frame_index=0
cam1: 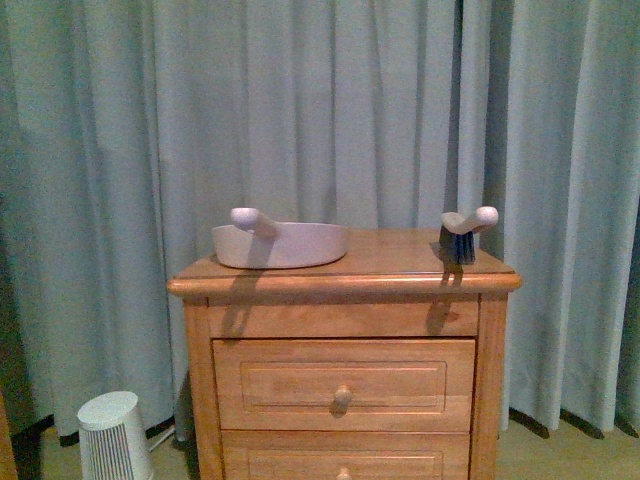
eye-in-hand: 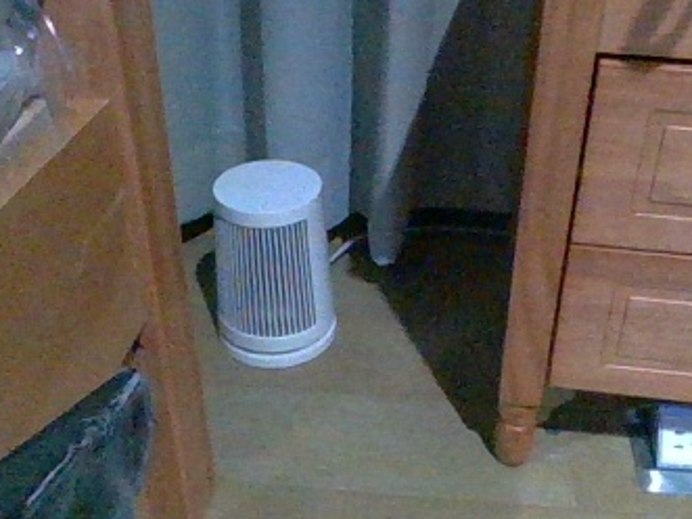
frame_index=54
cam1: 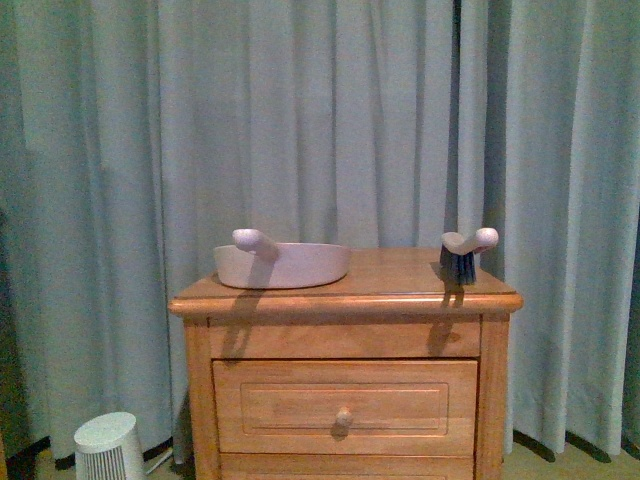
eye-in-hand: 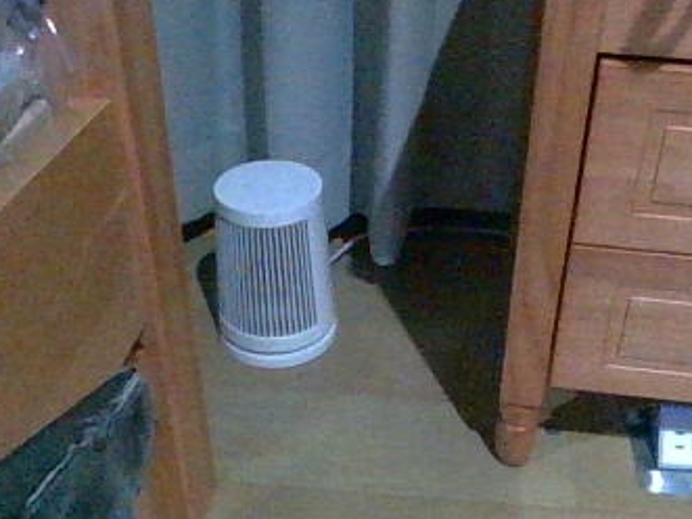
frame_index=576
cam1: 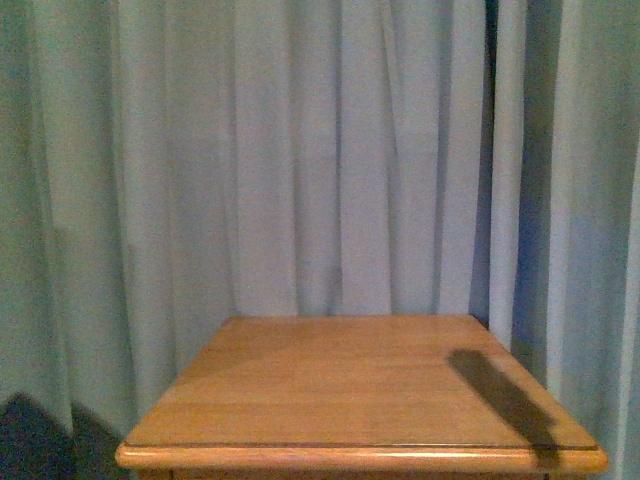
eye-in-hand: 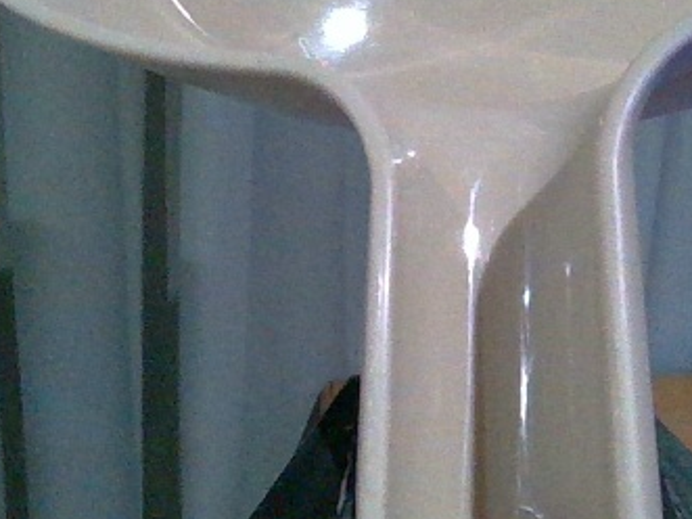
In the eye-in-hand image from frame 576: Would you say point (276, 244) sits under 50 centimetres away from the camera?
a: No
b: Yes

a

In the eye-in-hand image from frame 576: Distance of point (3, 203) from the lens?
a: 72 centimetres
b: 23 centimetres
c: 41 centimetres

a

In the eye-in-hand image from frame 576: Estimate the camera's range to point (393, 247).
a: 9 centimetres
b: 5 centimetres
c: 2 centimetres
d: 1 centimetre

a

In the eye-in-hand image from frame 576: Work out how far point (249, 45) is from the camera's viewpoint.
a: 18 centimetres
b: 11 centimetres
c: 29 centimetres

a

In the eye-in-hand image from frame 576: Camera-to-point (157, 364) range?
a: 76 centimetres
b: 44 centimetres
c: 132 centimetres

a

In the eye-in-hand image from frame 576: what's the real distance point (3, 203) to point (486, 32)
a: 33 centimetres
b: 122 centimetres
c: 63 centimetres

c

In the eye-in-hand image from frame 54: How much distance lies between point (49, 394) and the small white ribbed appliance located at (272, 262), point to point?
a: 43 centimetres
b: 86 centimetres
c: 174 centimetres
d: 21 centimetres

a

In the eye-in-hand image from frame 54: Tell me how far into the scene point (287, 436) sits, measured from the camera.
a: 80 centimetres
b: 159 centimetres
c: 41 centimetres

a

